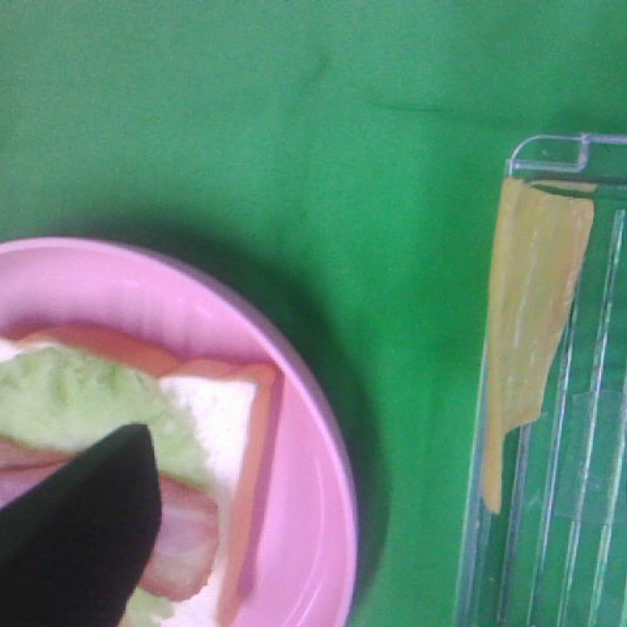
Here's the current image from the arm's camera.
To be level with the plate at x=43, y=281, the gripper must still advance 0.146 m.
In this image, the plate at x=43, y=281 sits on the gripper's left.
